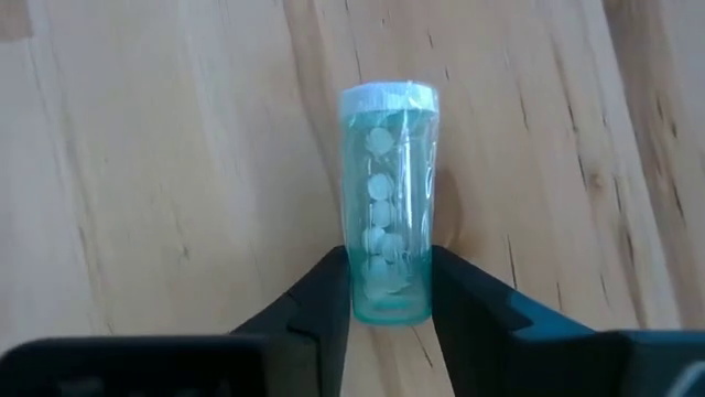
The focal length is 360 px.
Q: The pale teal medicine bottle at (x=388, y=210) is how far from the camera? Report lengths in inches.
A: 3.7 in.
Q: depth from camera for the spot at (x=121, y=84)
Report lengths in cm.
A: 11.6 cm.
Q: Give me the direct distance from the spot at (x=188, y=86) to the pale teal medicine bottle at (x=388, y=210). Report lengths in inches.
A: 3.0 in.
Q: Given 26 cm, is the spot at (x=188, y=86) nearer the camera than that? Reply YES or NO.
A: YES.
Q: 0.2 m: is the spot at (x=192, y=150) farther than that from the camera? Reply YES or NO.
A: NO.
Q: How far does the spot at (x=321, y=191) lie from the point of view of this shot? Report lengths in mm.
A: 113 mm.
